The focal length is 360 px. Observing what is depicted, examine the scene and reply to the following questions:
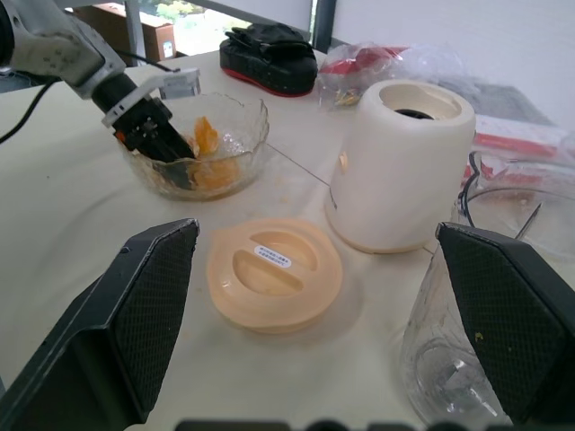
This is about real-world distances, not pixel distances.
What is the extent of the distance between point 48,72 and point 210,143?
0.20 m

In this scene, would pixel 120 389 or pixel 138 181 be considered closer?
pixel 120 389

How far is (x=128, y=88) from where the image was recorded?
14.14 inches

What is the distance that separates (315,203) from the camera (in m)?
0.44

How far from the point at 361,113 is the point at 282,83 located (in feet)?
1.13

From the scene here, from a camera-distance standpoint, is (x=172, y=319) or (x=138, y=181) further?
(x=138, y=181)

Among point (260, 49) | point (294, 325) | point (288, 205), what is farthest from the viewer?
point (260, 49)

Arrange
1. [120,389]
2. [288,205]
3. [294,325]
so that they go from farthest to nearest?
[288,205] > [294,325] > [120,389]

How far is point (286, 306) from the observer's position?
302 millimetres

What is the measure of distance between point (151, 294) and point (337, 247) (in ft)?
1.07

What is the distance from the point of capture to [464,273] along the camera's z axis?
87 mm

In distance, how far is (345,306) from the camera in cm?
32.8

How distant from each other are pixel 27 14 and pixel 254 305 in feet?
0.99

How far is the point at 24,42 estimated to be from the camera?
0.927 feet

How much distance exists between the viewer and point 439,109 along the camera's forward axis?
351 mm

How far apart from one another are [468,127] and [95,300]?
33.9 cm

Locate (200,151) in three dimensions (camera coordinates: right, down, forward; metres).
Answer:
(-0.110, -0.085, 0.477)

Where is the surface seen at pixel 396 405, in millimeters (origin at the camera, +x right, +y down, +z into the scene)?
(86, 144, 264)

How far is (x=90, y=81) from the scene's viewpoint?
343 millimetres

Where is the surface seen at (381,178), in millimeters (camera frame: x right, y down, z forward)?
(91, -33, 325)

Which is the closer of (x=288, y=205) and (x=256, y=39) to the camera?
(x=288, y=205)

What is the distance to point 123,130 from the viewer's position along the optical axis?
367 mm

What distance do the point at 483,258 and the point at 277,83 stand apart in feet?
2.00
